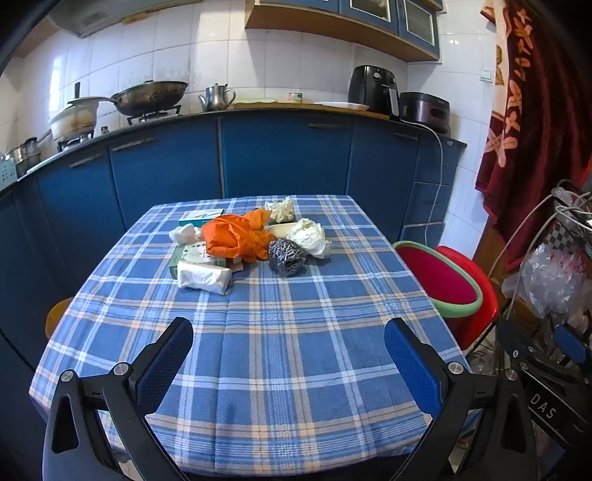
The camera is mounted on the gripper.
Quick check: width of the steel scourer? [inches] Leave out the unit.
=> 1.9
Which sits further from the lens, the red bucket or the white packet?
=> red bucket
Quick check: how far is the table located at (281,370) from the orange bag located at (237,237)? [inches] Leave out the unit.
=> 6.7
